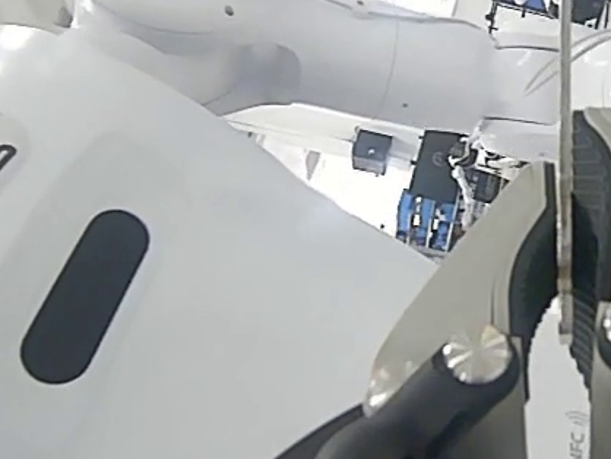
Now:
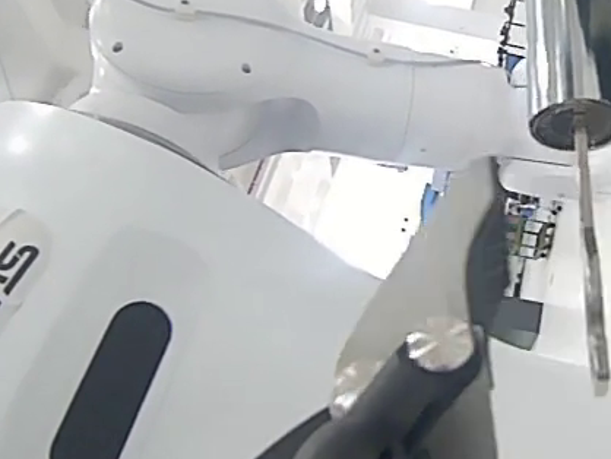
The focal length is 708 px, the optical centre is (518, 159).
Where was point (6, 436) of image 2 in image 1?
out of view
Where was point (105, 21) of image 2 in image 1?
out of view
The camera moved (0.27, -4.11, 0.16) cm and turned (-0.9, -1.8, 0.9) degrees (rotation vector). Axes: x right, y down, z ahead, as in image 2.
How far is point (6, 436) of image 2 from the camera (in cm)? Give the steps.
Match in image 1: out of view, so can't triangulate
Depth by eye ≈ 24.1 cm
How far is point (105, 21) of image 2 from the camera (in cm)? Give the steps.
Match in image 1: out of view, so can't triangulate
Depth by eye ≈ 43.0 cm
